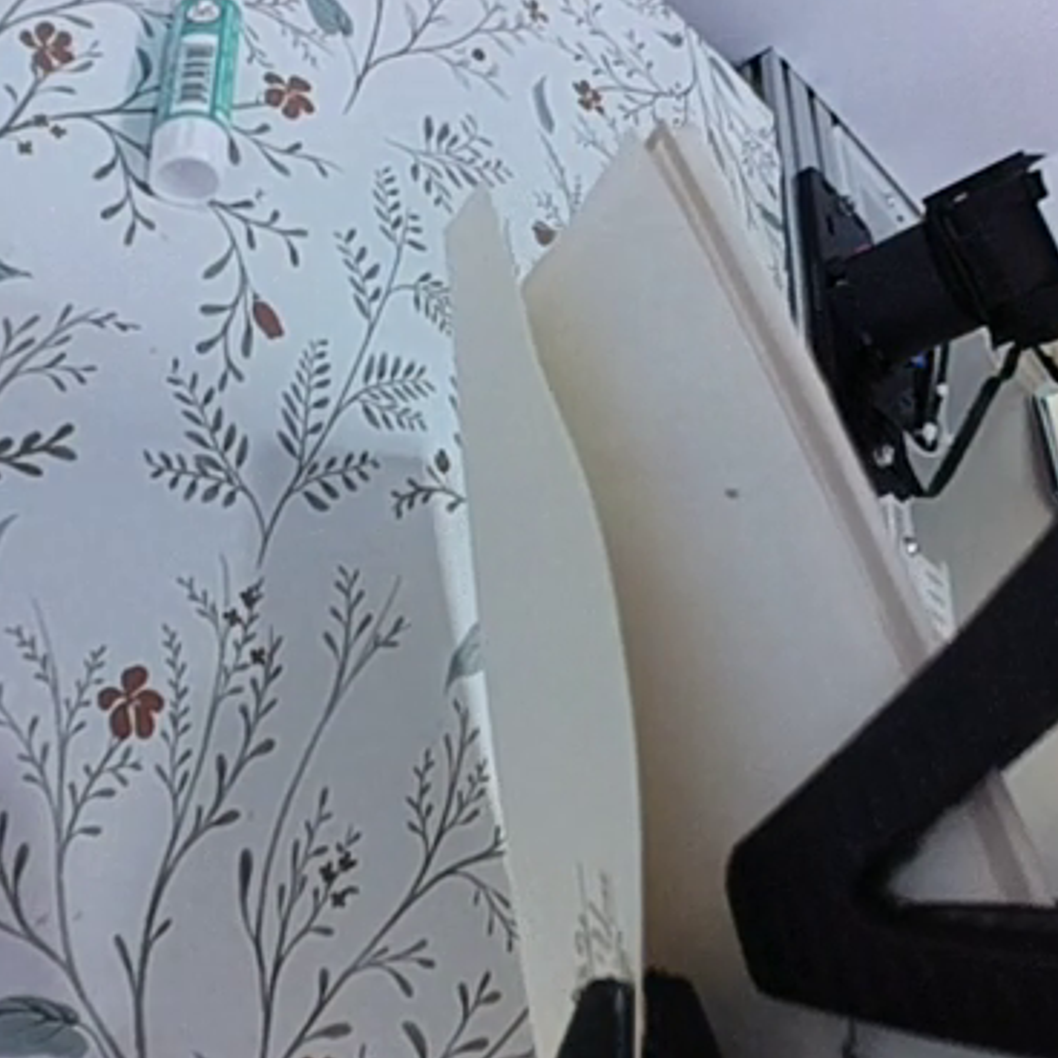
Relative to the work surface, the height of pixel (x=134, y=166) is 0 cm.
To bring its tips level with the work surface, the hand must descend 12 cm.
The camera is 19 cm above the work surface.
